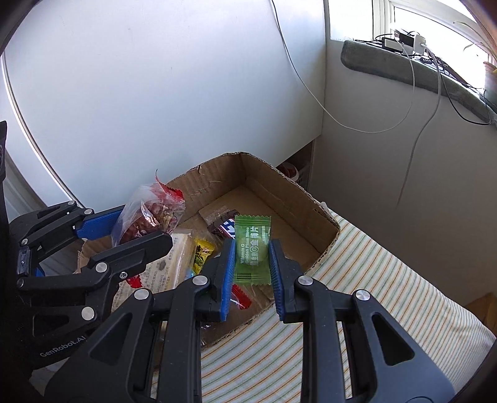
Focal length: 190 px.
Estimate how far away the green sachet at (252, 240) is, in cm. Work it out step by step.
Actual span ≈ 4.7 cm
Endpoints: (252, 215), (252, 285)
Span in the image = 285 - 215 = 70 px
Depth = focal length * actual span / span in the image = 190 * 4.7 / 70 = 12.8 cm
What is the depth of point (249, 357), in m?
0.14
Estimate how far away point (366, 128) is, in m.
0.42
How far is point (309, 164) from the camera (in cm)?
68.2
